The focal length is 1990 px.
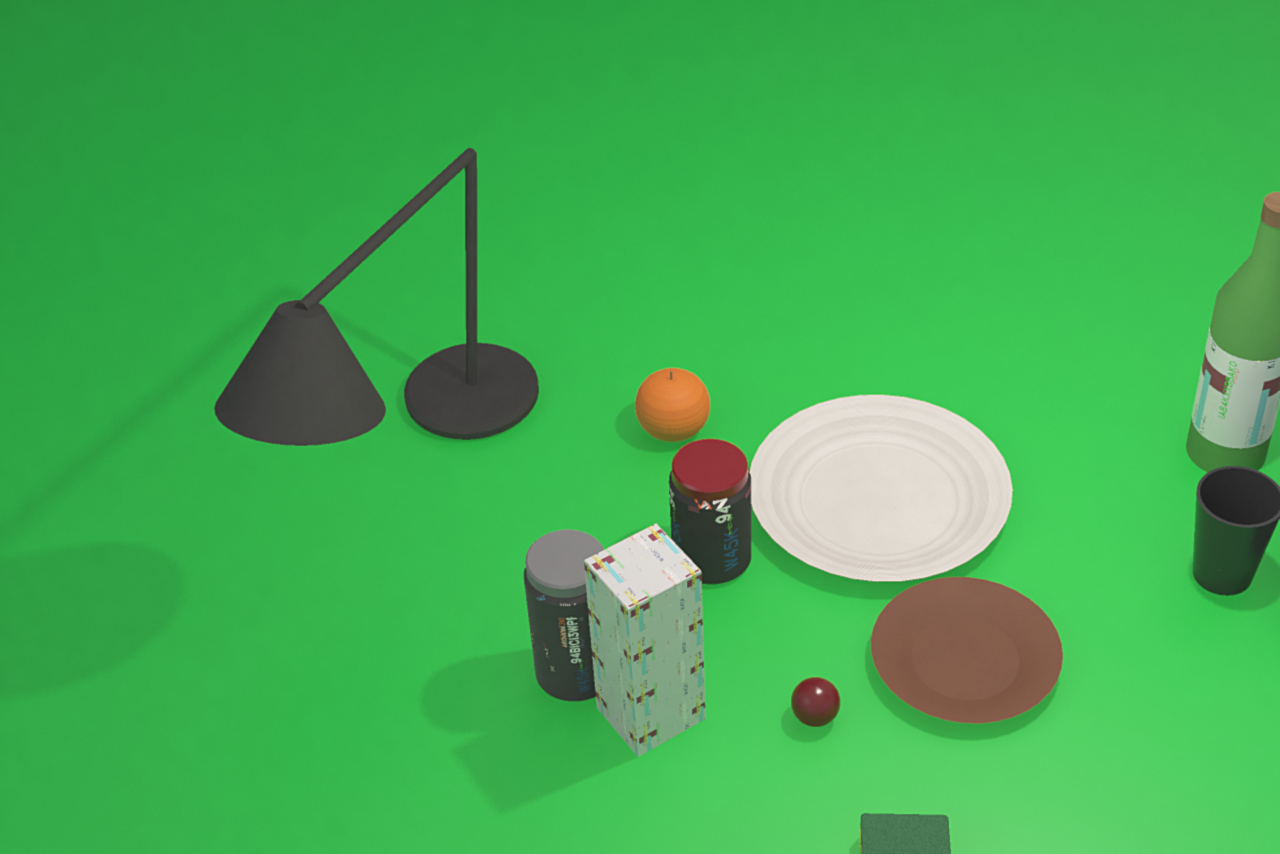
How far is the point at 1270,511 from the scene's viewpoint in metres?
1.771

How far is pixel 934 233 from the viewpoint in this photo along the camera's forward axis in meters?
2.200

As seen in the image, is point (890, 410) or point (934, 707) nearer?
point (934, 707)

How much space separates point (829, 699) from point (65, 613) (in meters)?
0.713

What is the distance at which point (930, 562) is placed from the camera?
5.988ft

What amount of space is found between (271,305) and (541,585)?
65.7 cm

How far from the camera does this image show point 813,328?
209.3cm

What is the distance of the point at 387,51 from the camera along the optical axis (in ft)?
8.243

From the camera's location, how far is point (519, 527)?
6.236 feet

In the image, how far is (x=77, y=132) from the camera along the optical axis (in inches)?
94.92

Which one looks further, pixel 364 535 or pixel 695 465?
pixel 364 535

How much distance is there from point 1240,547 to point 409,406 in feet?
2.669

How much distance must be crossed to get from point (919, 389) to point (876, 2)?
0.733m

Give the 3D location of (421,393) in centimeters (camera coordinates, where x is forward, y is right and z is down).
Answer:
(201.8, -22.1, -3.4)

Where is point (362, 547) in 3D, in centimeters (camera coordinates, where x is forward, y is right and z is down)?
(189.0, -26.3, 11.4)

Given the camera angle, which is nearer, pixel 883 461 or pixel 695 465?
pixel 695 465

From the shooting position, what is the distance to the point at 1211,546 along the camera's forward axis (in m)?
1.762

